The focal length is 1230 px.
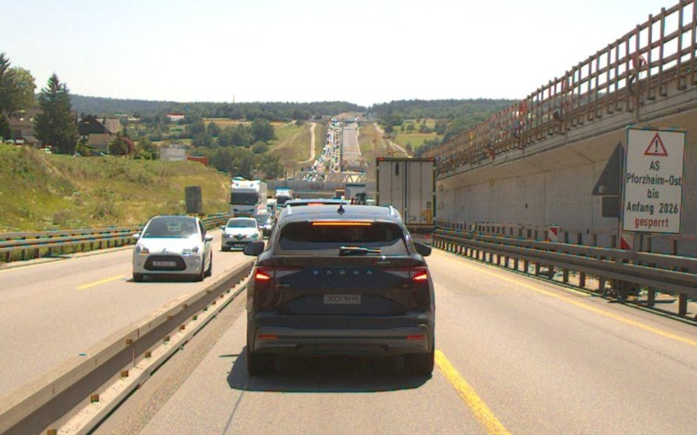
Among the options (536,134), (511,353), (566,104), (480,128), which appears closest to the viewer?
(511,353)

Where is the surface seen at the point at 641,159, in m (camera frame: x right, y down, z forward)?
(5.78, -1.09, 24.33)

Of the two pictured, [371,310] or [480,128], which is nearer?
[371,310]

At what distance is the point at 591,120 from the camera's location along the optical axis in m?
39.2

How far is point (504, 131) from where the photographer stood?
5856 cm

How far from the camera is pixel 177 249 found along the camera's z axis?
29996mm

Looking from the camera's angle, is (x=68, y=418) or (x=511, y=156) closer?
(x=68, y=418)

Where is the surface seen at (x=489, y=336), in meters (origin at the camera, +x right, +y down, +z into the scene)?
(1.82, 1.46, 15.85)

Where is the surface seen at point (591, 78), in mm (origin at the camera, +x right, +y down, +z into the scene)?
(7705, -4196, 39073)

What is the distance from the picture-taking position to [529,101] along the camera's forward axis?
51.5 m

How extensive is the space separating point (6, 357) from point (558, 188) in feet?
129

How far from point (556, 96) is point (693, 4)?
17.4 m

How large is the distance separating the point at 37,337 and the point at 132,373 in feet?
17.9

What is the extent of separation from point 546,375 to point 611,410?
2.18 metres

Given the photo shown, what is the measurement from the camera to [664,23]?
3070cm

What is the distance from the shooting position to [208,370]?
12.2 m

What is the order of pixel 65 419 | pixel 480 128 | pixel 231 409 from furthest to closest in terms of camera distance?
pixel 480 128 > pixel 231 409 > pixel 65 419

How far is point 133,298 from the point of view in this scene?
23.1 m

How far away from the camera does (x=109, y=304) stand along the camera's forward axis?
69.0 feet

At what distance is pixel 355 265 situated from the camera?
10.8m

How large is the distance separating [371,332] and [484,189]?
215 ft

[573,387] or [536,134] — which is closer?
[573,387]

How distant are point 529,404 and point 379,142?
4350cm
